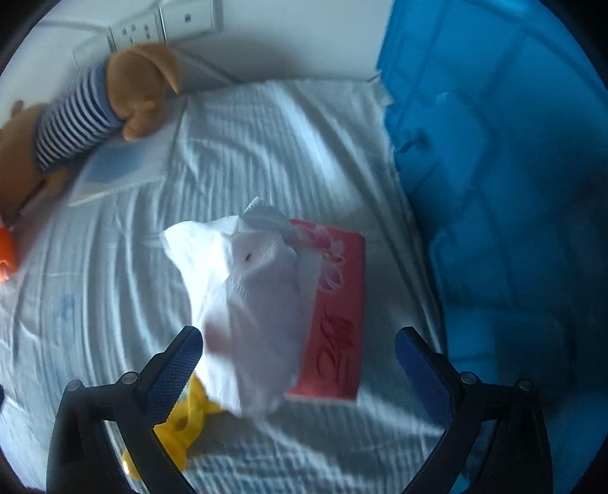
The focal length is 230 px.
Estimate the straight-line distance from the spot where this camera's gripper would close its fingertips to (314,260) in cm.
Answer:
3.6

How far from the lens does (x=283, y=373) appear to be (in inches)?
4.23

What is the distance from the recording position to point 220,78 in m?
0.31

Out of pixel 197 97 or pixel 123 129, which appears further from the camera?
pixel 197 97

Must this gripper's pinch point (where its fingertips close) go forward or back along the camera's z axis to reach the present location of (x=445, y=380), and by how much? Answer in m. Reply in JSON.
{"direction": "back", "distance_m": 0.068}

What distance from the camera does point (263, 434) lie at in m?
0.15

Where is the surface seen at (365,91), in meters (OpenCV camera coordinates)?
(0.113, -0.286, 0.314)

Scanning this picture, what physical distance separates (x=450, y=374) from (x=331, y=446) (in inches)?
6.13

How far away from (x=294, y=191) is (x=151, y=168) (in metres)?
0.18

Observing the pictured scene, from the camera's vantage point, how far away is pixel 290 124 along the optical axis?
26.1cm

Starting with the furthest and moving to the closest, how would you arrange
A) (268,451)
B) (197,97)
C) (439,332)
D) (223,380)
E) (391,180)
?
(197,97), (391,180), (439,332), (268,451), (223,380)

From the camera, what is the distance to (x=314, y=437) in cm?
15.7

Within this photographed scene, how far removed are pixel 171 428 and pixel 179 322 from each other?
3.77 inches

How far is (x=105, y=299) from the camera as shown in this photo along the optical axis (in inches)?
6.94

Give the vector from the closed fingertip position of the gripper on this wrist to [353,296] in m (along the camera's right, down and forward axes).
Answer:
(0.031, -0.014, 0.007)

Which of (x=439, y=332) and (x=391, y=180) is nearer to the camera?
(x=439, y=332)

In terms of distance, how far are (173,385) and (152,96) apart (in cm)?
31.6

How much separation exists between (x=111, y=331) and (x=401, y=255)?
0.30m

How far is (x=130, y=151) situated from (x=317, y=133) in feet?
0.83

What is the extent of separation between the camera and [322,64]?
330 millimetres

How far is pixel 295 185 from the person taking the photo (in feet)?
0.75

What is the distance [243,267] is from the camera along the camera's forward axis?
100 mm

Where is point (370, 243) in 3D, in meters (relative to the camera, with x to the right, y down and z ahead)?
(0.067, -0.014, 0.213)

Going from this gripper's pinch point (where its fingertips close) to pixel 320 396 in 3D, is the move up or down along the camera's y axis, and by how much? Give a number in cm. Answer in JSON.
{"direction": "down", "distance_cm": 3.8}

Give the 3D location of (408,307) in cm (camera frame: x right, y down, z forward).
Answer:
(10.0, 4.4, 19.5)

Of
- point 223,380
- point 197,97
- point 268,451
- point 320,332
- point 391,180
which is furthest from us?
point 197,97

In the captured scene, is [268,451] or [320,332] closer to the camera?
[320,332]
